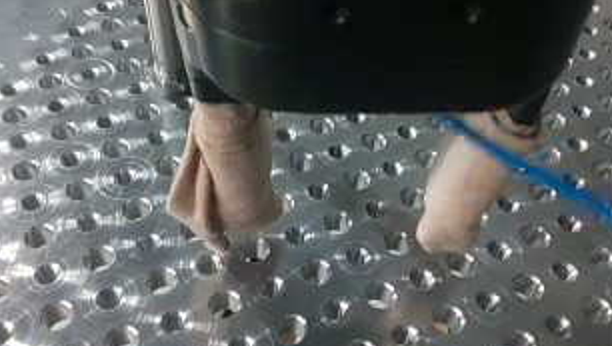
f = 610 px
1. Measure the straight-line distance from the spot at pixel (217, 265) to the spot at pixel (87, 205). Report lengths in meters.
0.047 metres
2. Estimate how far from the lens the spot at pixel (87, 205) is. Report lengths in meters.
0.193 metres
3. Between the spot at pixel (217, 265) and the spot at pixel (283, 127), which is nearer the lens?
the spot at pixel (217, 265)
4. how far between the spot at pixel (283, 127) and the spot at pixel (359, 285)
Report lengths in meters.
0.070 metres
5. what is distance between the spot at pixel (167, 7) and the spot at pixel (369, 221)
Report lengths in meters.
0.099 metres
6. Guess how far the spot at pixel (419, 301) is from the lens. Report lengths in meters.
0.176 metres
